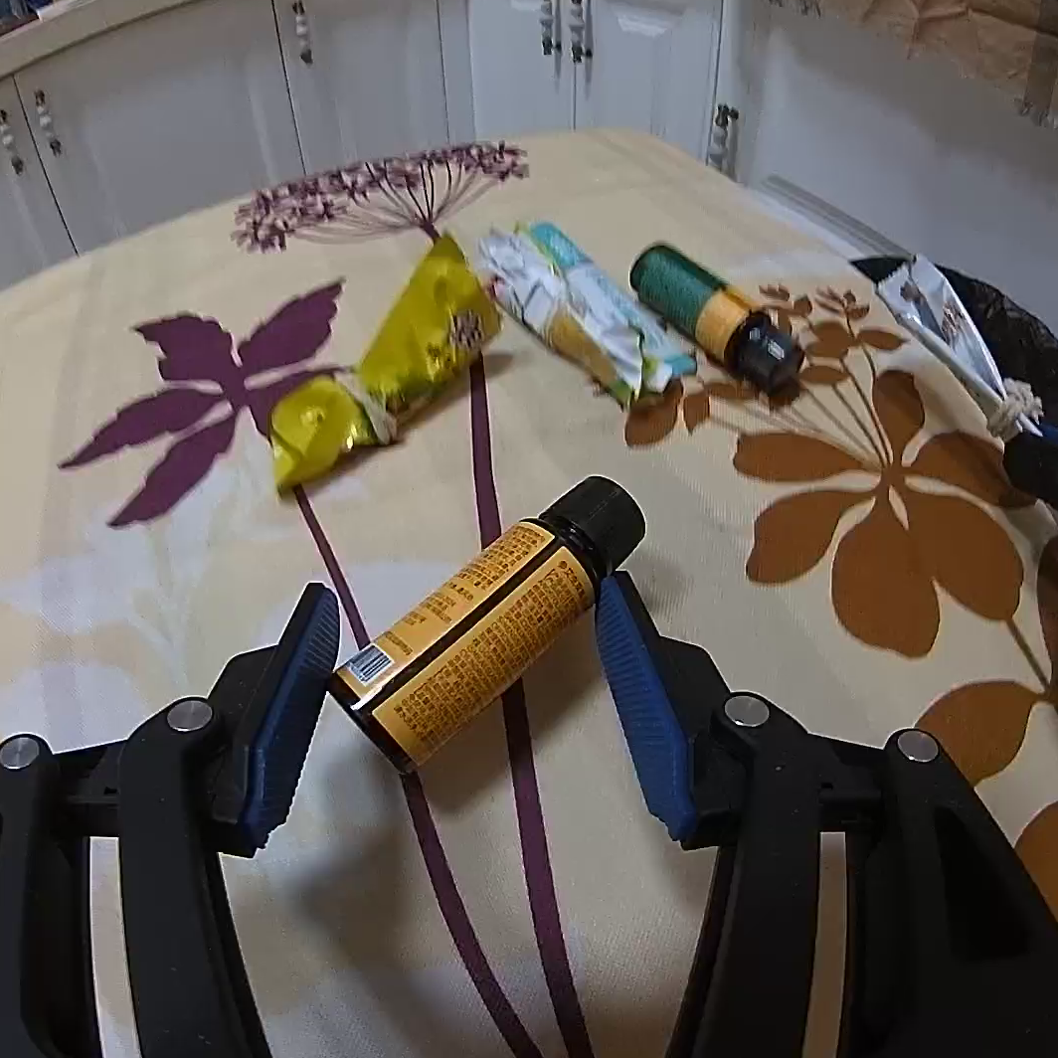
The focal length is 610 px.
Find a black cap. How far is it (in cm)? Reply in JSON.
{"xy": [597, 522], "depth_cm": 12.0}
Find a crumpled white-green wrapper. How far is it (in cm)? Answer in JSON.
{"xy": [583, 318], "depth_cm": 19.3}
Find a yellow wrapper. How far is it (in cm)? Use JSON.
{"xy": [399, 373], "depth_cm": 17.9}
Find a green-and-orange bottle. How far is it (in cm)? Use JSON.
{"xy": [712, 313], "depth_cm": 18.8}
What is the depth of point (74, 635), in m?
0.140
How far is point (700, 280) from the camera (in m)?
0.194
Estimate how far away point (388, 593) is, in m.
0.148
